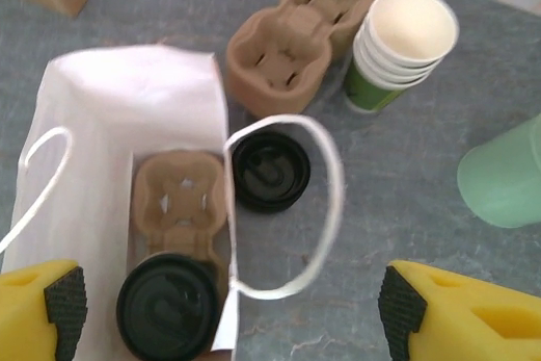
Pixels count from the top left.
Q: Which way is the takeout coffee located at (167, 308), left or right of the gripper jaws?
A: left
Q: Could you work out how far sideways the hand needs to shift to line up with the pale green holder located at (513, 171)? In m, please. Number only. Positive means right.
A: 0.288
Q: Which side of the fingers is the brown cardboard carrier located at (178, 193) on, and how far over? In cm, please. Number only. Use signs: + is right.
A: -6.6
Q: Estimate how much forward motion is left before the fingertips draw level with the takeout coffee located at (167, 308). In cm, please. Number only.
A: 16.6
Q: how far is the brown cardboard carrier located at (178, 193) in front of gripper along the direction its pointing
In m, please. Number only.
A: 0.342
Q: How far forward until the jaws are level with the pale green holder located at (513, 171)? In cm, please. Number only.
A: 28.1
